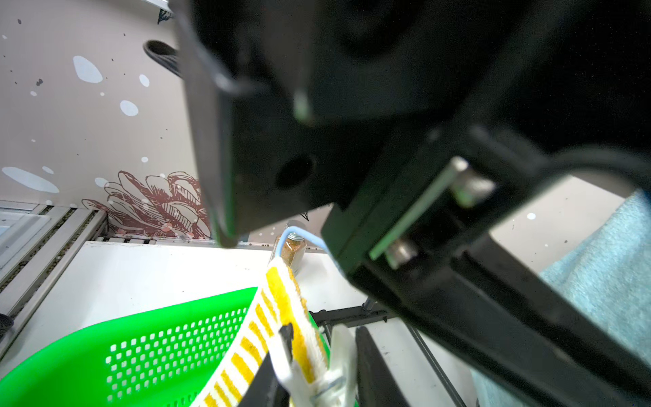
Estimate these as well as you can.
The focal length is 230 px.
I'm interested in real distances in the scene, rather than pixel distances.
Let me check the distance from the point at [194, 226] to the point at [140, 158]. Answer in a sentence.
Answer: The distance separating the point at [194, 226] and the point at [140, 158] is roughly 16.4 cm.
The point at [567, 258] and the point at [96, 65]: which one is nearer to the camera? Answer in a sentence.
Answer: Between the point at [567, 258] and the point at [96, 65], the one closer to the camera is the point at [567, 258].
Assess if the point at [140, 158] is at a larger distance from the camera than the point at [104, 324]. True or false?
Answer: True
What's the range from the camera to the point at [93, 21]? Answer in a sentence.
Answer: The depth at the point at [93, 21] is 31.3 cm.
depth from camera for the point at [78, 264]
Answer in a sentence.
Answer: The z-distance from the camera to the point at [78, 264] is 34.4 cm.
